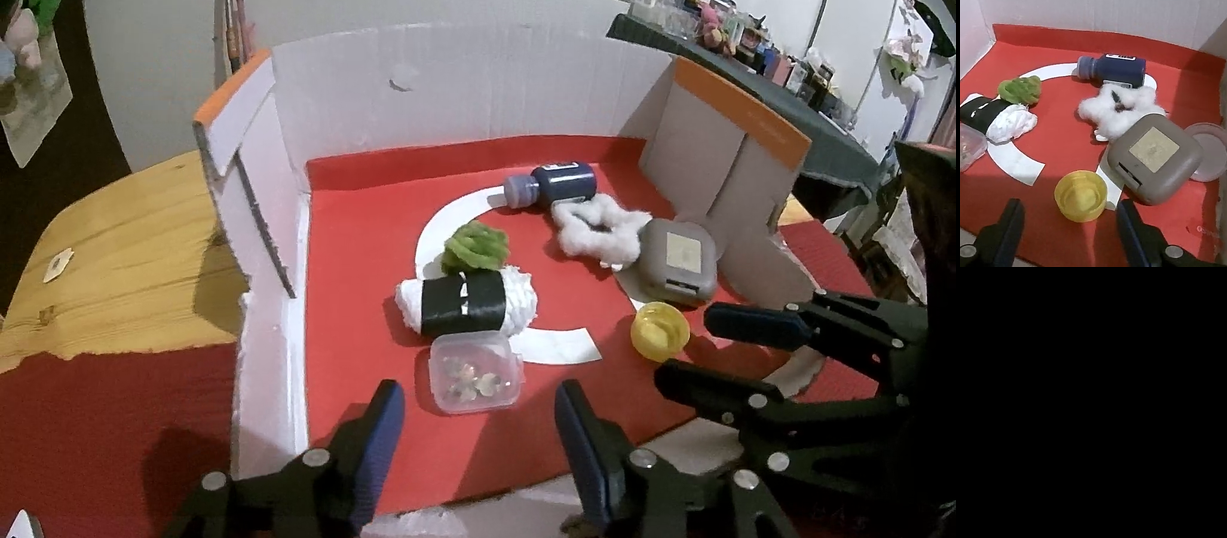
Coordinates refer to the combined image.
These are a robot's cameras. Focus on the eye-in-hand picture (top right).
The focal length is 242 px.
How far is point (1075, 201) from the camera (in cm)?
14.0
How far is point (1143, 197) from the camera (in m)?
0.128
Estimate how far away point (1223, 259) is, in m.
0.103
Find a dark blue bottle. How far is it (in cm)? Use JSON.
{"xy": [1111, 70], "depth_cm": 18.9}
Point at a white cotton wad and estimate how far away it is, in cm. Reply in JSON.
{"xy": [1119, 113], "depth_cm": 16.5}
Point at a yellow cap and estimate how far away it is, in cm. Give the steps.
Location: (1080, 195)
Opposite edges: (1054, 196), (1107, 196)
Apparent span = 1107 - 1054 = 53 px
True span ~ 3.1 cm
Depth = focal length * true span / apparent span = 242 * 3.1 / 53 = 14.2 cm
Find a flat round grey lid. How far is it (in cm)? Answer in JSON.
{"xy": [1213, 150], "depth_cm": 14.4}
